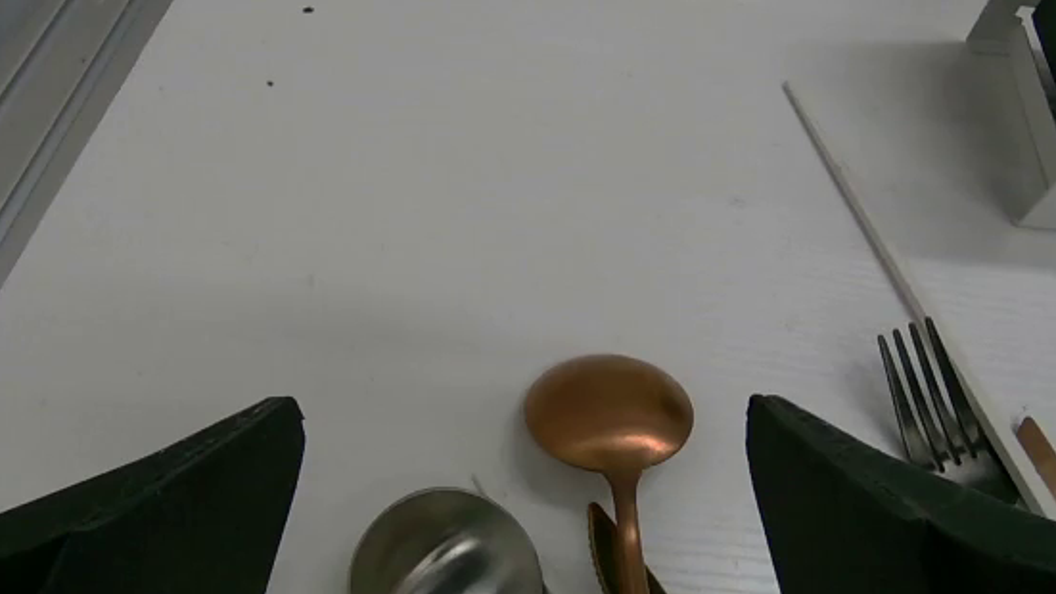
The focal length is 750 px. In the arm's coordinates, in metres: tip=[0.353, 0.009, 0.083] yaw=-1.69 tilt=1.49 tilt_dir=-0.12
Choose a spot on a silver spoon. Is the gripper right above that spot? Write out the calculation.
Silver spoon: pixel (432, 589)
Going straight down, the gripper lands at: (521, 517)
Gap right in the image ≈ -0.021 m
Gap up in the image ≈ -0.021 m
Image right, in the arm's axes = (cos(yaw), sin(yaw)) = (cos(-1.69), sin(-1.69)) = (-0.119, -0.993)
Image up, in the arm's axes = (-sin(yaw), cos(yaw)) = (0.993, -0.119)
Move = gap right × image right + gap up × image up = -0.021 × (-0.119, -0.993) + (-0.021) × (0.993, -0.119) = (-0.018, 0.023) m
New position = tip + move = (0.353, 0.009) + (-0.018, 0.023) = (0.335, 0.032) m
Length of the move = √((-0.018)² + 0.023²) = 0.029 m
Lined up (within 0.02 m)? 0.029 ≥ 0.02, so no
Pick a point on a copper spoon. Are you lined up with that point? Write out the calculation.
Copper spoon: pixel (610, 416)
Going straight down, the gripper lands at: (521, 517)
Gap right in the image ≈ 0.025 m
Gap up in the image ≈ 0.028 m
Image right, in the arm's axes = (cos(yaw), sin(yaw)) = (cos(-1.69), sin(-1.69)) = (-0.119, -0.993)
Image up, in the arm's axes = (-sin(yaw), cos(yaw)) = (0.993, -0.119)
Move = gap right × image right + gap up × image up = 0.025 × (-0.119, -0.993) + 0.028 × (0.993, -0.119) = (0.025, -0.028) m
New position = tip + move = (0.353, 0.009) + (0.025, -0.028) = (0.378, -0.019) m
Length of the move = √(0.025² + (-0.028)²) = 0.038 m
Lined up (within 0.02 m)? 0.038 ≥ 0.02, so no
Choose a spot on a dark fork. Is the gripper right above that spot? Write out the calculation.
Dark fork: pixel (936, 416)
Going straight down, the gripper lands at: (521, 517)
Gap right in the image ≈ 0.126 m
Gap up in the image ≈ 0.034 m
Image right, in the arm's axes = (cos(yaw), sin(yaw)) = (cos(-1.69), sin(-1.69)) = (-0.119, -0.993)
Image up, in the arm's axes = (-sin(yaw), cos(yaw)) = (0.993, -0.119)
Move = gap right × image right + gap up × image up = 0.126 × (-0.119, -0.993) + 0.034 × (0.993, -0.119) = (0.019, -0.129) m
New position = tip + move = (0.353, 0.009) + (0.019, -0.129) = (0.372, -0.120) m
Length of the move = √(0.019² + (-0.129)²) = 0.130 m
Lined up (within 0.02 m)? 0.130 ≥ 0.02, so no
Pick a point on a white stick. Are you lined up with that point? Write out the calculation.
White stick: pixel (888, 253)
Going straight down, the gripper lands at: (521, 517)
Gap right in the image ≈ 0.126 m
Gap up in the image ≈ 0.096 m
Image right, in the arm's axes = (cos(yaw), sin(yaw)) = (cos(-1.69), sin(-1.69)) = (-0.119, -0.993)
Image up, in the arm's axes = (-sin(yaw), cos(yaw)) = (0.993, -0.119)
Move = gap right × image right + gap up × image up = 0.126 × (-0.119, -0.993) + 0.096 × (0.993, -0.119) = (0.080, -0.137) m
New position = tip + move = (0.353, 0.009) + (0.080, -0.137) = (0.433, -0.128) m
Length of the move = √(0.080² + (-0.137)²) = 0.159 m
Lined up (within 0.02 m)? 0.159 ≥ 0.02, so no
